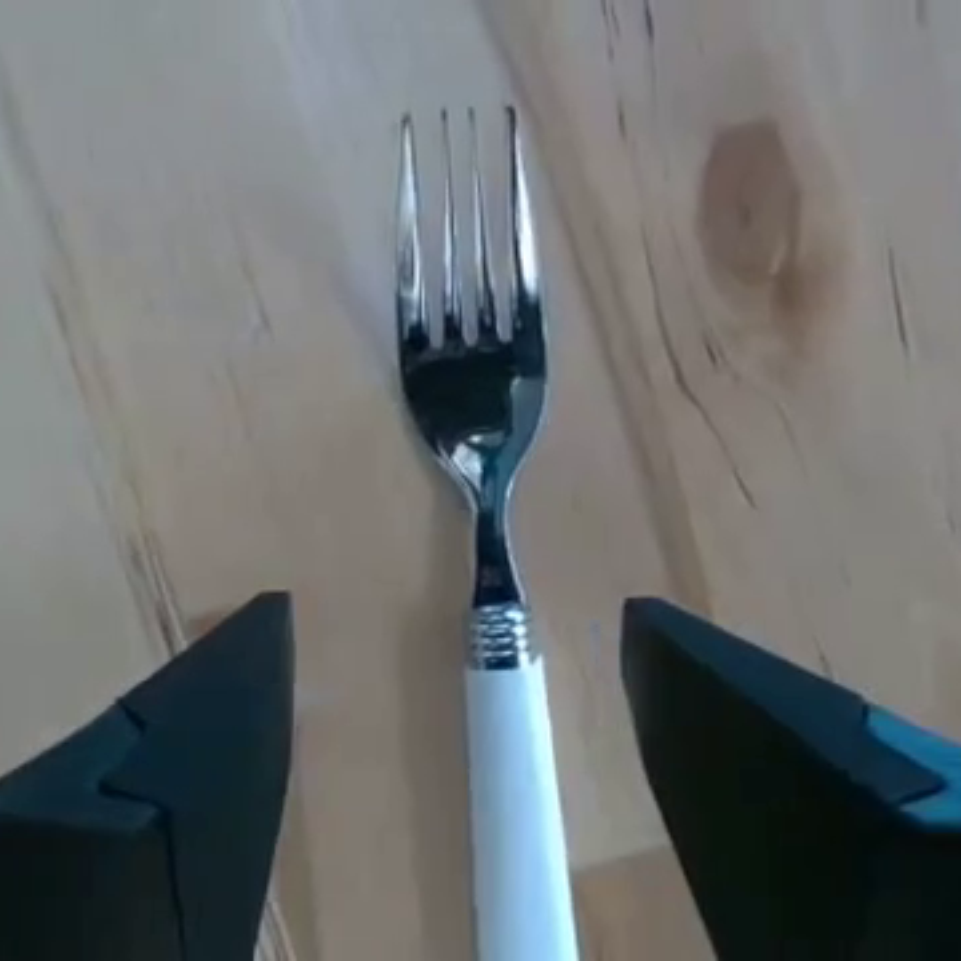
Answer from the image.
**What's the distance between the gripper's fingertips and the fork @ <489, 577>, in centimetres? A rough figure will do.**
about 3 cm

